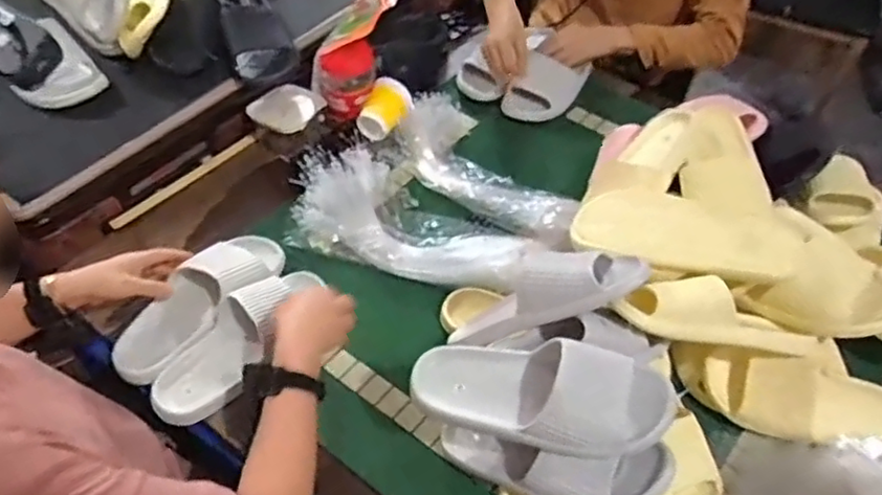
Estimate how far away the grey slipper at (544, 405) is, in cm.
72.2
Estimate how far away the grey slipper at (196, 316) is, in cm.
92.8
